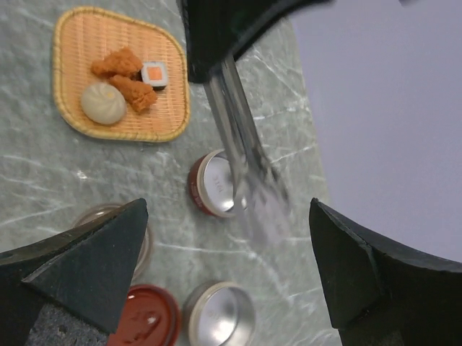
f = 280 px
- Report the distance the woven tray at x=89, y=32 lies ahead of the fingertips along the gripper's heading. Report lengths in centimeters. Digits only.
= 34.0
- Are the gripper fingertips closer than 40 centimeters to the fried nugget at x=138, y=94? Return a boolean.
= true
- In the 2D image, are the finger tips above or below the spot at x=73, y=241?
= above
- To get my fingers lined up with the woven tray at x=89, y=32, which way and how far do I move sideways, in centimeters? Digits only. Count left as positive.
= 21.5
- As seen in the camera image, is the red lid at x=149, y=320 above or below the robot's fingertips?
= below
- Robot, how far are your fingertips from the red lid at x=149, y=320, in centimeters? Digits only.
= 35.0
